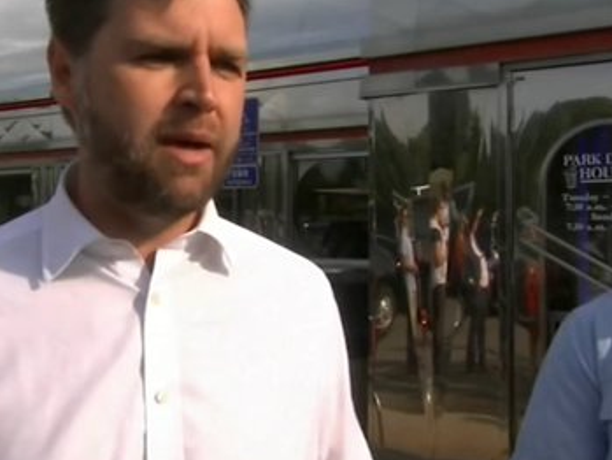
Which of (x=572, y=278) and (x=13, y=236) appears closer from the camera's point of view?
(x=13, y=236)

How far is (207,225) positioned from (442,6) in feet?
14.9

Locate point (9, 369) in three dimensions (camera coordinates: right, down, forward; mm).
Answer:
(-412, 195, 1502)

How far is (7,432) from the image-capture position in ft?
4.84

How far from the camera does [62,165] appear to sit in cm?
966

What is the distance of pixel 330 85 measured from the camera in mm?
7759

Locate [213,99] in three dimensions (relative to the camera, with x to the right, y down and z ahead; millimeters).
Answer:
(-133, -187, 1563)

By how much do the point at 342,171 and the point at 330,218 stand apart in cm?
36

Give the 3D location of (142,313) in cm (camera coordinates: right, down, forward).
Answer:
(-24, 12, 160)

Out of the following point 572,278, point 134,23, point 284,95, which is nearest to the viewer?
point 134,23

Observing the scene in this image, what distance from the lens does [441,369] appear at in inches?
239

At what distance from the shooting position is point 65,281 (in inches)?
62.5

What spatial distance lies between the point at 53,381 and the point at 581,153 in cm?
441

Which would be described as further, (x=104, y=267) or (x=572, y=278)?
(x=572, y=278)

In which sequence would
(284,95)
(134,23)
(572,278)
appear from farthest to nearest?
(284,95) → (572,278) → (134,23)

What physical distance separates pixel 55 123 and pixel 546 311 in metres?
5.47

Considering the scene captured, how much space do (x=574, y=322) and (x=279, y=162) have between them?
566 centimetres

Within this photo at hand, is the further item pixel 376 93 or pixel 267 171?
pixel 267 171

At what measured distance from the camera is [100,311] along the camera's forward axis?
1.58 metres

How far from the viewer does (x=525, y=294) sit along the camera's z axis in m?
5.77

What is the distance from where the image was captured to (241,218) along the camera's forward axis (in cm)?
825

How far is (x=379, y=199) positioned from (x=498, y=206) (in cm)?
75

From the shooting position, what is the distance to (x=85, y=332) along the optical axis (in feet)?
5.10
